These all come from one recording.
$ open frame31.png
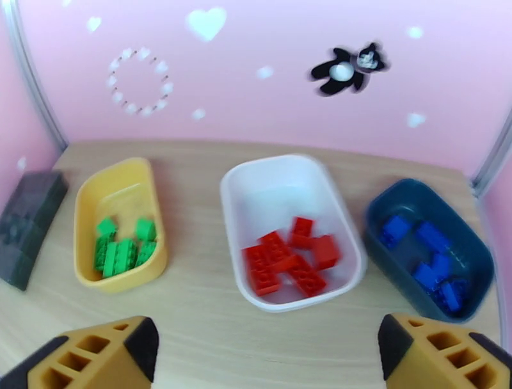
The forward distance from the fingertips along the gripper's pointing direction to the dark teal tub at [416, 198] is 13 in.
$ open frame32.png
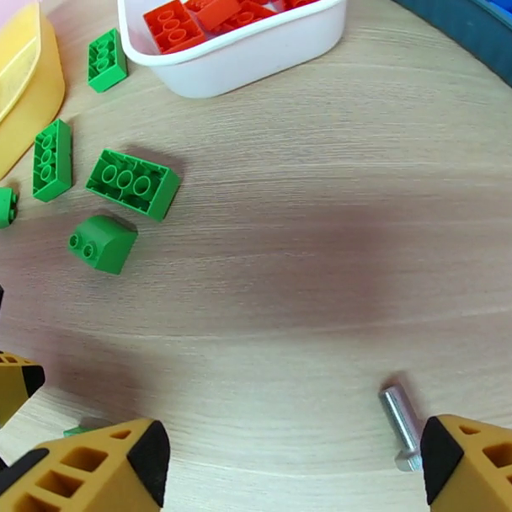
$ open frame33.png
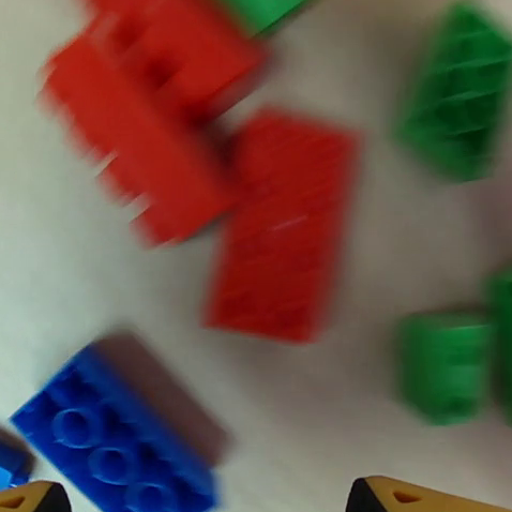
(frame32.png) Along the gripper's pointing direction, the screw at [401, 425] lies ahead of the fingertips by 2 in.
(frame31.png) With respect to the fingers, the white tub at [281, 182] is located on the right.
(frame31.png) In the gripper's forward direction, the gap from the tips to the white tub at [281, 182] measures 15 in.
